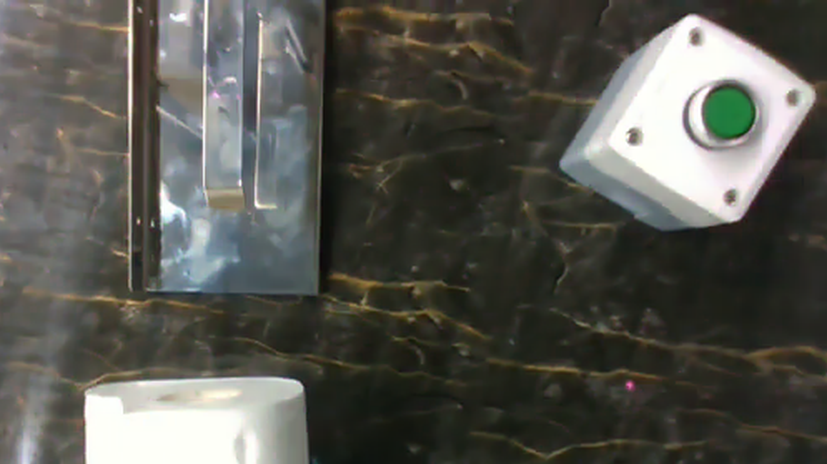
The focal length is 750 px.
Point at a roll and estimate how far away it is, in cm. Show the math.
Location: (200, 434)
Opposite edges: (87, 458), (306, 452)
Size in pixels = sqrt((306 - 87)**2 + (458 - 452)**2) = 219 px
Physical size ~ 9.9 cm
Distance = focal length * physical size / size in pixels = 750 * 9.9 / 219 = 33.9 cm
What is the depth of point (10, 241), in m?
0.415
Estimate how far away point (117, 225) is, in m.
0.412
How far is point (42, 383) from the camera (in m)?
0.417
